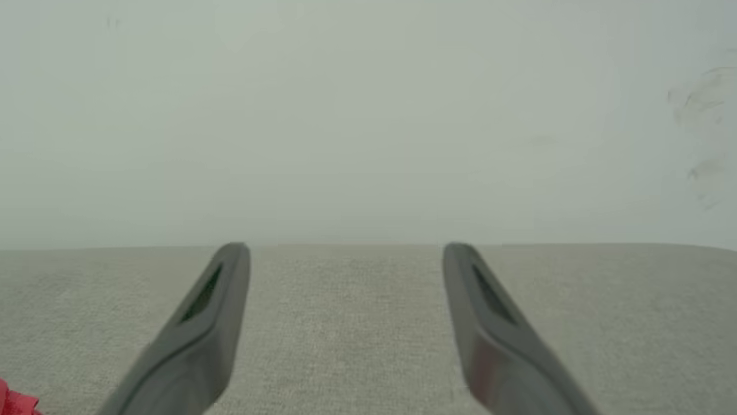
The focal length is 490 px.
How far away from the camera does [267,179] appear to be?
0.683 metres

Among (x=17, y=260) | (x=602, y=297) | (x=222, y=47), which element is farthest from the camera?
(x=222, y=47)

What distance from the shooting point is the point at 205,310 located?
8.4cm

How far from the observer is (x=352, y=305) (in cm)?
38.4

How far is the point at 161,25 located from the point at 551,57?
0.485 meters

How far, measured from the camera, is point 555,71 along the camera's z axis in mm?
599

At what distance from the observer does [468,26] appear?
0.592 metres

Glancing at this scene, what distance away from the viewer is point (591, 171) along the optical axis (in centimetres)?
63.5

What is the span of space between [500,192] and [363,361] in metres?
0.398

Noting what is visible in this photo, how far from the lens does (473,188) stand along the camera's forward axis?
2.165 feet

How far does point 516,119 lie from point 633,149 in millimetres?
147

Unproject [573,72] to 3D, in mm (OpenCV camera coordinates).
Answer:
(240, -159, 598)

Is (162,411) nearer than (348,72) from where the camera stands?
Yes

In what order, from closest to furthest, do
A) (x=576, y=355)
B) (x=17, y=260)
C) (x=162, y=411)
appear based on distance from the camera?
1. (x=162, y=411)
2. (x=576, y=355)
3. (x=17, y=260)

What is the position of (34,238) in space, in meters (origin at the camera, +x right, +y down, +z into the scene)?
(-0.546, 0.050, 0.765)

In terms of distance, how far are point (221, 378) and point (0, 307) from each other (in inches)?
17.89

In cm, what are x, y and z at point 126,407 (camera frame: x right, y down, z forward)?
(-3.4, 2.8, 6.5)

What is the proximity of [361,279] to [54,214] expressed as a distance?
584 millimetres

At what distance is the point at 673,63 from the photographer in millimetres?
581

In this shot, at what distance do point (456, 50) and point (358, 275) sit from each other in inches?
12.54

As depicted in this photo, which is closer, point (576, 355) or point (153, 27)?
point (576, 355)

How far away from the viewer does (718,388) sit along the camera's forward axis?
29.5cm

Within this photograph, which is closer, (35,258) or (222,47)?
(35,258)
